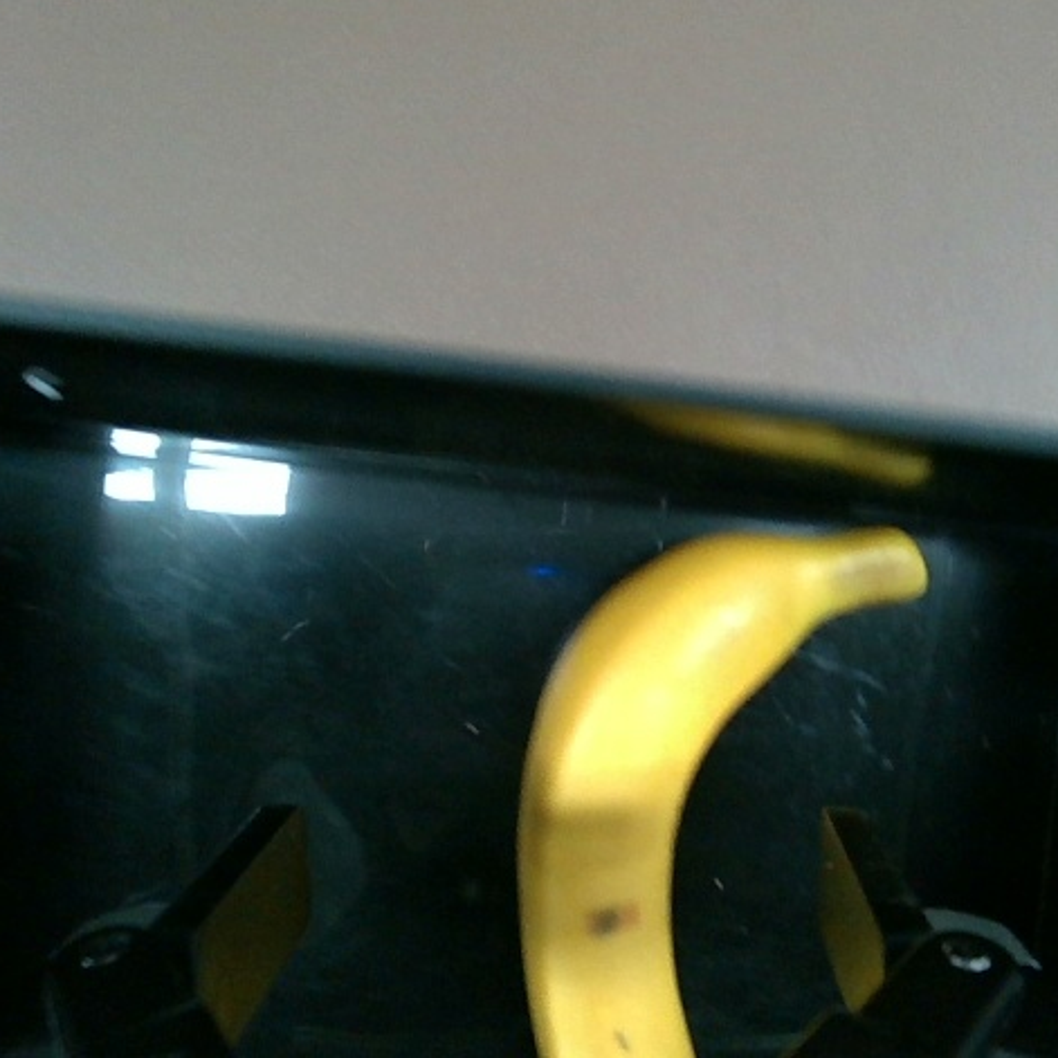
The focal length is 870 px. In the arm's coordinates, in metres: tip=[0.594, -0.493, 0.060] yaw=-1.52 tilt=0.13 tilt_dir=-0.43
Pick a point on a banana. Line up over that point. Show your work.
Banana: at (668, 654)
Going straight down, the gripper lands at: (564, 823)
Gap right in the picture ≈ 0.024 m
Gap up in the picture ≈ 0.035 m
Picture right, in the arm's axes = (cos(yaw), sin(yaw)) = (cos(-1.52), sin(-1.52)) = (0.051, -0.999)
Picture up, in the arm's axes = (-sin(yaw), cos(yaw)) = (0.999, 0.051)
Move = gap right × picture right + gap up × picture up = 0.024 × (0.051, -0.999) + 0.035 × (0.999, 0.051) = (0.036, -0.022) m
Goal = tip + move = (0.594, -0.493) + (0.036, -0.022) = (0.630, -0.515) m
Length of the move = √(0.036² + (-0.022)²) = 0.042 m
Lined up before the move (within 0.02 m)? 0.042 ≥ 0.02, so no
